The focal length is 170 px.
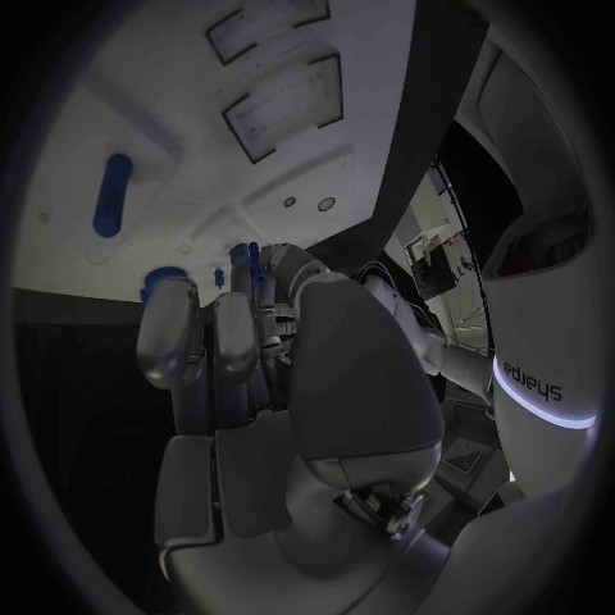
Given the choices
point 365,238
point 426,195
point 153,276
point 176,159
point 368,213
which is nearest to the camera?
point 176,159

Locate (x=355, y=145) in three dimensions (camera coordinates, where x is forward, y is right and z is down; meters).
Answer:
(0.127, 0.048, -0.118)

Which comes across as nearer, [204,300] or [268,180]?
[268,180]

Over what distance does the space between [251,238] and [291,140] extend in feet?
0.41

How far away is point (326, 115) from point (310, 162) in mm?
49

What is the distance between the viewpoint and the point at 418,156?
160mm

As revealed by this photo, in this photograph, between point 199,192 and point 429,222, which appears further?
point 429,222

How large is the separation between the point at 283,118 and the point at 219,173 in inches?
2.48

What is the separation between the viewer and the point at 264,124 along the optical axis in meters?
0.08

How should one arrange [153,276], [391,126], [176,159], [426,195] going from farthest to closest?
[426,195] → [153,276] → [391,126] → [176,159]

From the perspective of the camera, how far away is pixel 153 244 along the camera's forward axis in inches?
5.08

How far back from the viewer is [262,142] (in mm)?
88

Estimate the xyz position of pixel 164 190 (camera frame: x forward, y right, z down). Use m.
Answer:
(0.094, -0.105, -0.071)

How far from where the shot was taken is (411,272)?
4.258ft

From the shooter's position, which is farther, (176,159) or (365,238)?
(365,238)

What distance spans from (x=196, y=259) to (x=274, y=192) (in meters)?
0.12

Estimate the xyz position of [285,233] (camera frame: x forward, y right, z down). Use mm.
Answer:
(227, -25, -80)

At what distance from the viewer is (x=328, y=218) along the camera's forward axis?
0.752ft

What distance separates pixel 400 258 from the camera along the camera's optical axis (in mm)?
1306

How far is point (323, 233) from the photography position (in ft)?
0.90

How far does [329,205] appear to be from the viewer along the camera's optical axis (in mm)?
201

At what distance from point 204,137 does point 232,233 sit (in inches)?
4.08

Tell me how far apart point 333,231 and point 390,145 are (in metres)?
0.15
